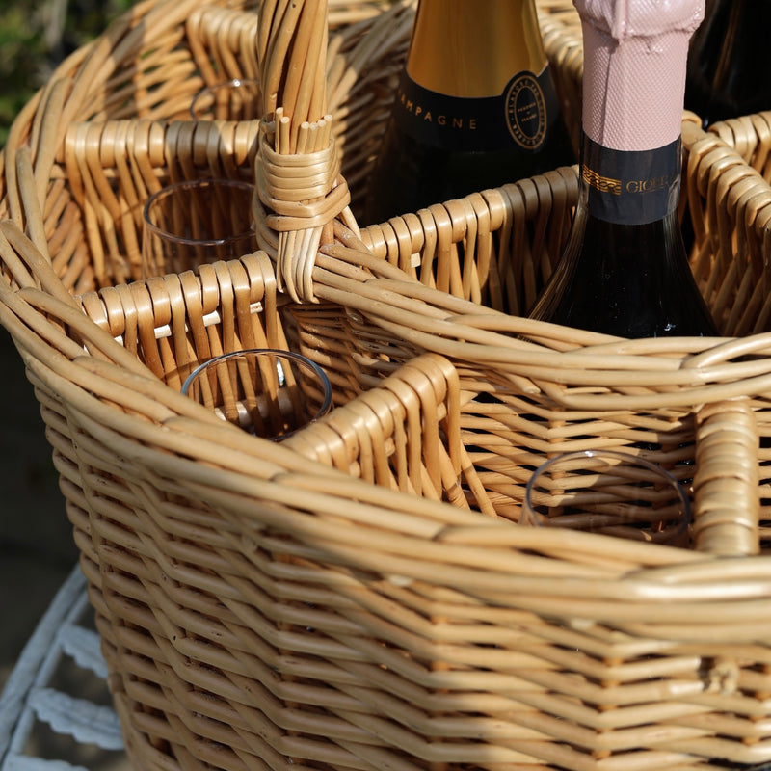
Looking at the bottle neck at pixel x=629, y=182 and the black bottle label at pixel x=480, y=115, the one further back is the black bottle label.
To grasp the bottle neck at pixel x=629, y=182, the gripper must open about 35 mm.
Measured in 3D, the distance from the clear drinking glass at pixel x=608, y=496 to the black bottle label at pixel x=480, y=115 is 200 mm.
Measured end to end, the glass flute rim at pixel x=619, y=457 is approximately 50 mm.
The image puts the clear drinking glass at pixel x=608, y=496 at a depth of 512 mm.
The real-world distance between the bottle neck at pixel x=629, y=182 and the glass flute rim at pixel x=619, y=457 is approximately 97 mm.
